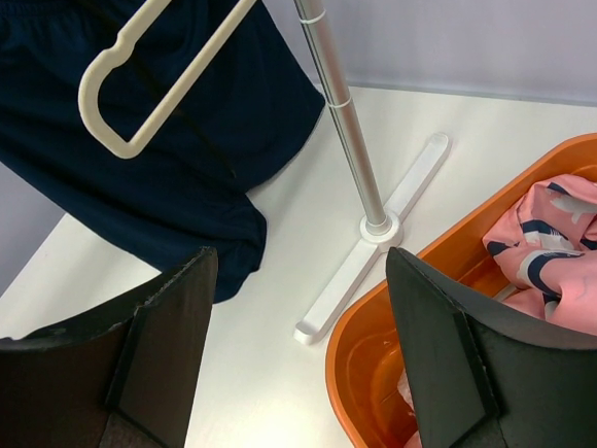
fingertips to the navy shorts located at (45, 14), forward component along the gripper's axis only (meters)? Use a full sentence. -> The axial distance from the jaws to the navy shorts located at (45, 14) is 0.251 meters.
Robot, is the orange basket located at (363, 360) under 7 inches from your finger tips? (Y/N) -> N
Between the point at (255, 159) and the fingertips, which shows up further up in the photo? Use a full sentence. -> In the photo, the point at (255, 159) appears further up.
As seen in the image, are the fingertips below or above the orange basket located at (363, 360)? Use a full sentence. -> The fingertips appear above the orange basket located at (363, 360) in the image.
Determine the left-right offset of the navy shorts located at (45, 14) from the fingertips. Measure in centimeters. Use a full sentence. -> The left/right gap between the gripper fingers and the navy shorts located at (45, 14) measures 21.1 centimeters left.
